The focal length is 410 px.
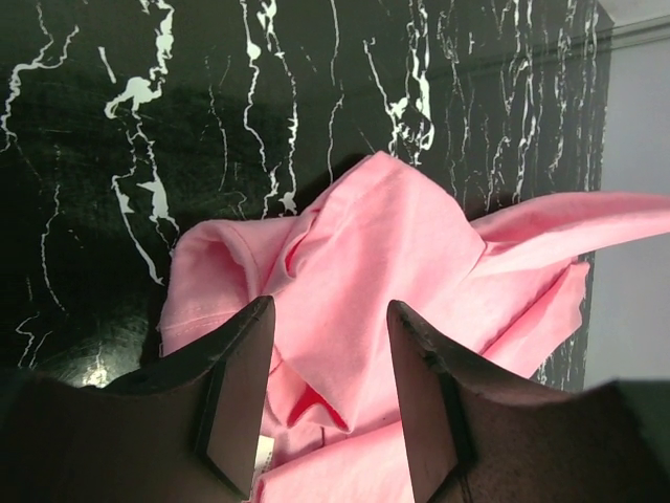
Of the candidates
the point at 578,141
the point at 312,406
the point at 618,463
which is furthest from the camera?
the point at 578,141

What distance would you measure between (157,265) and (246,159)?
0.060m

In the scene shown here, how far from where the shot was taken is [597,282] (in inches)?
29.25

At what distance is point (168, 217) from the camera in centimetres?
16.0

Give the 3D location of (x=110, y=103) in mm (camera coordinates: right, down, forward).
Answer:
(-79, -53, 141)

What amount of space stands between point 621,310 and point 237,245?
800 mm

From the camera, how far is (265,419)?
200mm

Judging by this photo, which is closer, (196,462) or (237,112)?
(196,462)

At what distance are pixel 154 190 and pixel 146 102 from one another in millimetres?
32

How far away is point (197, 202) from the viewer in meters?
0.168

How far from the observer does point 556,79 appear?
0.475 meters

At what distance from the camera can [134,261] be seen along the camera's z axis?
15.2 centimetres

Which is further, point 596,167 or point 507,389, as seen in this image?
point 596,167

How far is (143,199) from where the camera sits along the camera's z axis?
0.152 m

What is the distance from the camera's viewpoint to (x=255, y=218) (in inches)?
7.48

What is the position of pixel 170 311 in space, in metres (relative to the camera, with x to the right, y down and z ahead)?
(-0.063, 0.021, 0.155)

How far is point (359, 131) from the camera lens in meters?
0.236

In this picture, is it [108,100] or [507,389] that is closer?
[507,389]

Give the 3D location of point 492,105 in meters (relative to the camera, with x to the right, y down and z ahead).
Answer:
(0.138, -0.133, 0.359)

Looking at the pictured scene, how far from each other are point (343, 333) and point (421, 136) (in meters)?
0.157

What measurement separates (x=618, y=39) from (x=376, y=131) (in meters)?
0.683

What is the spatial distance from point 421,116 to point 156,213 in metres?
0.194

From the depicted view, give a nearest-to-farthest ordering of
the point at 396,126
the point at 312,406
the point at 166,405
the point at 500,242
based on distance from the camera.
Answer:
1. the point at 166,405
2. the point at 312,406
3. the point at 396,126
4. the point at 500,242
